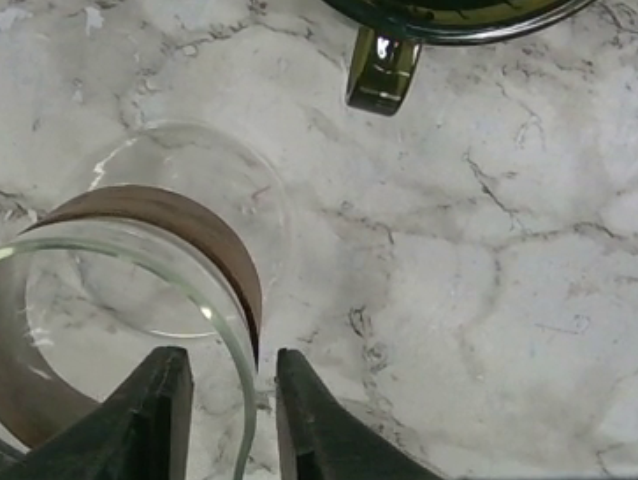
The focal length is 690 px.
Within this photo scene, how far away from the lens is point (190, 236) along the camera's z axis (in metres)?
0.17

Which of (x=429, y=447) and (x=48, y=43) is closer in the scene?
(x=48, y=43)

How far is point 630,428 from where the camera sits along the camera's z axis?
0.29 metres

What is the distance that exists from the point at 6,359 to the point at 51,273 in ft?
0.29

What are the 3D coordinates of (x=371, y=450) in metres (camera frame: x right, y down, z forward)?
(0.007, 0.027, 0.088)

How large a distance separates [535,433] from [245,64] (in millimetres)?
188

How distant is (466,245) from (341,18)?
9.5 centimetres

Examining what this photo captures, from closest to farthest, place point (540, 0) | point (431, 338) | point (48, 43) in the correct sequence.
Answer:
1. point (540, 0)
2. point (48, 43)
3. point (431, 338)

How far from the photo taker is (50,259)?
0.26 meters

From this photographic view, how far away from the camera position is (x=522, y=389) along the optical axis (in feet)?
0.93

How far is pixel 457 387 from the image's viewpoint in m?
0.28

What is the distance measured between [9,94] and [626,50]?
219 mm

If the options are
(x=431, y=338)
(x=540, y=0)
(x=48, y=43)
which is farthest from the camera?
(x=431, y=338)

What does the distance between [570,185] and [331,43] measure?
10.2cm

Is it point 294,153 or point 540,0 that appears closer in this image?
point 540,0

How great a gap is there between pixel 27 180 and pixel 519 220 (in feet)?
0.61

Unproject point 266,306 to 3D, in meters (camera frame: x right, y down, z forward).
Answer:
(-0.021, 0.026, 0.270)

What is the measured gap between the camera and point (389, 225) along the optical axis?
0.863ft

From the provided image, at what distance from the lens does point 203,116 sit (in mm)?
250

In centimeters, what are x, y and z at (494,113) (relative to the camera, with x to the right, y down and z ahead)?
(6.2, -4.5, 25.4)

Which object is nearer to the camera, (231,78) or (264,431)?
(231,78)

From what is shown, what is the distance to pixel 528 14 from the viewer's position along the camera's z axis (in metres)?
0.17

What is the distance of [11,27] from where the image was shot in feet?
0.78
